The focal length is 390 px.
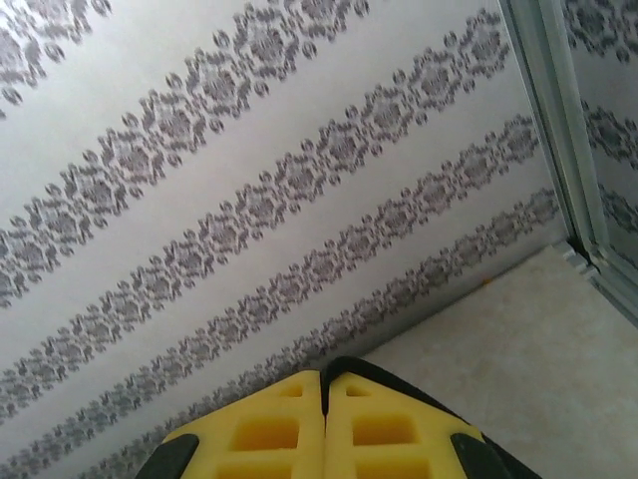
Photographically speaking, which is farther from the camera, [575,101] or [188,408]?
[188,408]

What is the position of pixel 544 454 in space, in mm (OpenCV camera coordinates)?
(262, 244, 450)

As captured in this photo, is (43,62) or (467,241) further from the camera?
(467,241)

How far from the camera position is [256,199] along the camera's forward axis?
1.522 ft

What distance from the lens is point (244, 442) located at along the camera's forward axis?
0.072 m

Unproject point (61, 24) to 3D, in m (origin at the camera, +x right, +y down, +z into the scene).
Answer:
(-0.215, -0.183, 0.324)

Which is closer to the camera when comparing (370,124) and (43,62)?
(43,62)

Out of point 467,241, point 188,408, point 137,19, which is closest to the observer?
point 137,19

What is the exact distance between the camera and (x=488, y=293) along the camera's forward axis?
0.605 m

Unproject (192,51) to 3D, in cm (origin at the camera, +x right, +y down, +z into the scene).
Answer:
(-11.5, -17.5, 35.5)

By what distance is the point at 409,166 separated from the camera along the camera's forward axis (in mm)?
475

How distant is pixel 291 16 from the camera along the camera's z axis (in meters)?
0.353

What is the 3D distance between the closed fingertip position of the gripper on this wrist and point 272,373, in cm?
61.9

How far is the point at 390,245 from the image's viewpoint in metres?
0.549

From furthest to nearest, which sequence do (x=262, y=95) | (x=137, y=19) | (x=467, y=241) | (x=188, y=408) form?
1. (x=188, y=408)
2. (x=467, y=241)
3. (x=262, y=95)
4. (x=137, y=19)

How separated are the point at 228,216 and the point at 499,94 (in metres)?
0.342

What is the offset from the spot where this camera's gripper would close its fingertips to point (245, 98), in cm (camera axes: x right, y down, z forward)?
(-7.4, -18.0, 29.7)

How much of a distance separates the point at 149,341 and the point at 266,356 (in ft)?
0.605

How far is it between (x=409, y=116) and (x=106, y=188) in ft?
1.116

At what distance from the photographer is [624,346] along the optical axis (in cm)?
46.6

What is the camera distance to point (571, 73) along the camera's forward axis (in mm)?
401

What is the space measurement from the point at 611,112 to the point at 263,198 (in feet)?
1.225

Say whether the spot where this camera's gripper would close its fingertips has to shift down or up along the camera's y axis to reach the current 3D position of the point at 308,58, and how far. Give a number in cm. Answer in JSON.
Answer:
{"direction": "up", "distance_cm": 21.5}

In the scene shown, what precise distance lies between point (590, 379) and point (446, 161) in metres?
0.315

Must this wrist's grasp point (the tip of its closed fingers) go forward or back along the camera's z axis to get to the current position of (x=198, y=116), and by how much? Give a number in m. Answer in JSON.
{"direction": "forward", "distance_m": 0.299}

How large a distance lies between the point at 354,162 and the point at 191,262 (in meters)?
0.241

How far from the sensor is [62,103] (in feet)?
1.182
